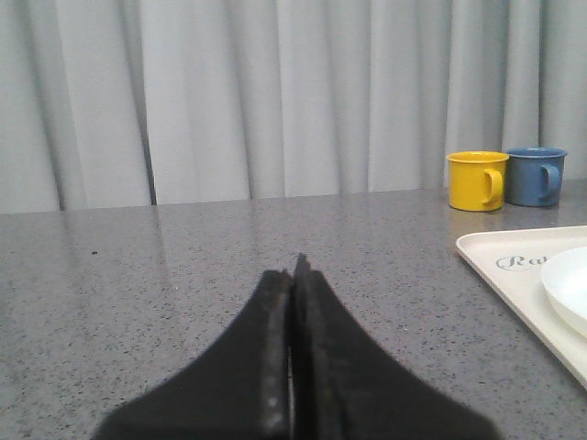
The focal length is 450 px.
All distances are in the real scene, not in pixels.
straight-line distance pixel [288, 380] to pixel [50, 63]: 0.750 m
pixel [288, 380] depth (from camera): 0.080 m
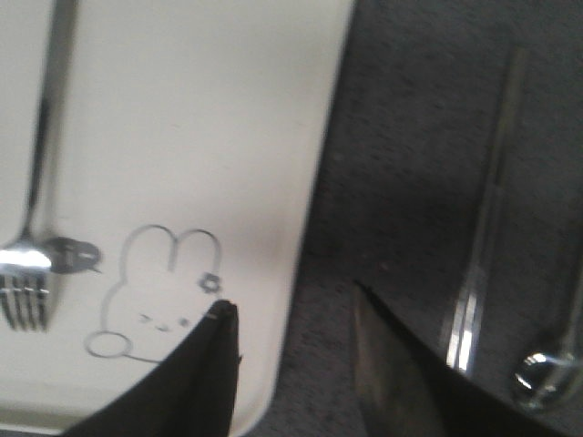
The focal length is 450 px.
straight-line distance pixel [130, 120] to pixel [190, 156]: 0.034 m
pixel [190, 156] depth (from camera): 0.227 m
